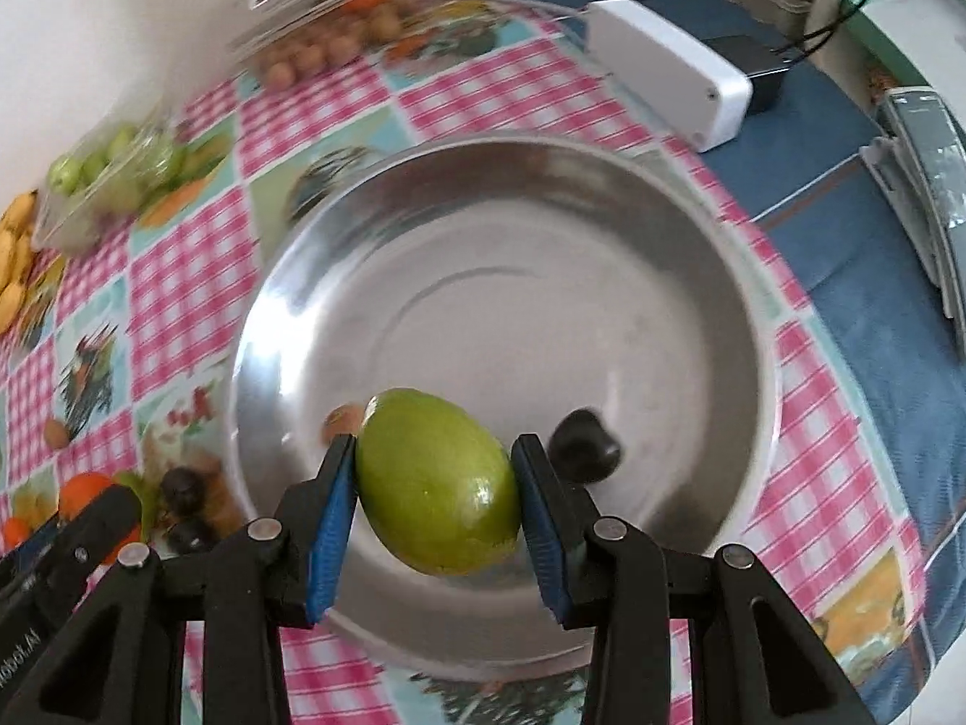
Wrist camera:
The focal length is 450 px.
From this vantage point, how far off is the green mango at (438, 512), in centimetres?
Approximately 9.4 centimetres.
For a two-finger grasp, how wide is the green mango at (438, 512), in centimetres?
About 3.8 centimetres, judging by the image.
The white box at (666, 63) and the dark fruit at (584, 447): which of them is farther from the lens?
The white box lies farther out.
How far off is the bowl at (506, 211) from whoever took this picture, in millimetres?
The camera is 213 millimetres from the bowl at (506, 211).
